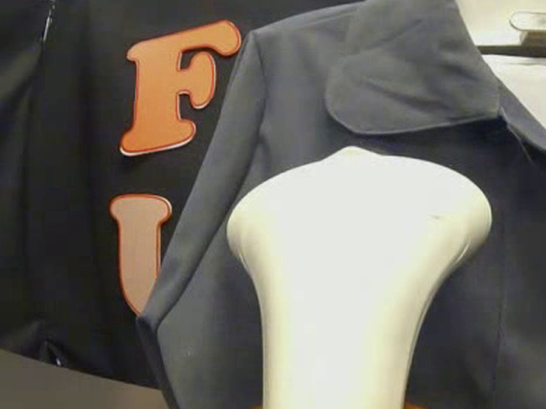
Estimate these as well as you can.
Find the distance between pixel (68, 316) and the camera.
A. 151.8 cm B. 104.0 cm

B

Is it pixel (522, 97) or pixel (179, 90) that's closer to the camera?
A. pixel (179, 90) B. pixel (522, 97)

B

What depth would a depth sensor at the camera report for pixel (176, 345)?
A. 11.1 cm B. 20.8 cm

B

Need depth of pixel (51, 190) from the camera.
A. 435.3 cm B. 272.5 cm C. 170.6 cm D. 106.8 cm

D

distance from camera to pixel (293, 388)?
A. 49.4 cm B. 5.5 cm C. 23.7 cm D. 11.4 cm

D

